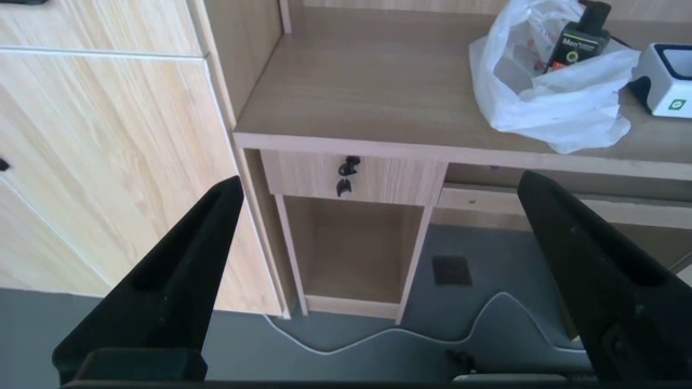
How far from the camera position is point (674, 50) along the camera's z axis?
55.1 cm

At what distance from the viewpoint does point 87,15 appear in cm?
39.8

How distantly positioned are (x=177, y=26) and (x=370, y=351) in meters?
0.882

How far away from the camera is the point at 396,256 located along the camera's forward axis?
40.70 inches

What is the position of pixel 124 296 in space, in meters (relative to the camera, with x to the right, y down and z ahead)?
(-0.049, 0.021, 0.079)

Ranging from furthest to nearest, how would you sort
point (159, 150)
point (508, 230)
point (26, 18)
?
1. point (508, 230)
2. point (159, 150)
3. point (26, 18)

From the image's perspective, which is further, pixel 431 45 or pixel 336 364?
pixel 336 364

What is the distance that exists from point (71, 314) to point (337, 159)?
3.438ft

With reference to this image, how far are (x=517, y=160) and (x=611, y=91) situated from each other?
142mm

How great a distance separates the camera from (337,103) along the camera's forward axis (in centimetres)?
55.2

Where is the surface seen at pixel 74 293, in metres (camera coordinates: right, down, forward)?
(-0.808, 0.264, 1.048)

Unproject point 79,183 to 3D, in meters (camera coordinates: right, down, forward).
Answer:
(-0.477, -0.038, 0.630)

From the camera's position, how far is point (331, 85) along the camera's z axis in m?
0.583

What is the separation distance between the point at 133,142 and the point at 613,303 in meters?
0.609

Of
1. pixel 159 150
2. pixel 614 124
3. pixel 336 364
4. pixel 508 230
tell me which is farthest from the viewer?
pixel 508 230

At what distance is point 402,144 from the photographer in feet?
1.616

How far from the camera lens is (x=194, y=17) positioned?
0.391 meters

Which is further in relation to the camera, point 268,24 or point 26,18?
point 268,24

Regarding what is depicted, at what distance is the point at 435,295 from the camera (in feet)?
3.492

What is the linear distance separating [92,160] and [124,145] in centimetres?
8.5

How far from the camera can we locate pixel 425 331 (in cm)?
100.5

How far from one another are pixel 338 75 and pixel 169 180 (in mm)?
340

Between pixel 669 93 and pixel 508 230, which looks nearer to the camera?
pixel 669 93
